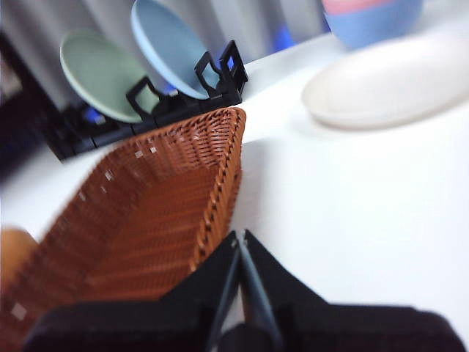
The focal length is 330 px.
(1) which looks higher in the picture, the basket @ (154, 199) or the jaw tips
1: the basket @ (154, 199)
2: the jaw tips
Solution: 1
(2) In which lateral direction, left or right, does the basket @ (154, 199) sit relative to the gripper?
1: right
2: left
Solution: 2
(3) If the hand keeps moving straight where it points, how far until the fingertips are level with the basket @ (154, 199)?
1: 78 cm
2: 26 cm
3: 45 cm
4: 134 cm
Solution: 2
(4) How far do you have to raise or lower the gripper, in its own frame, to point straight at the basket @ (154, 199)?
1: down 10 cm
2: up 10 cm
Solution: 1
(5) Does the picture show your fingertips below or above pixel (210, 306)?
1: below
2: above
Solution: 2
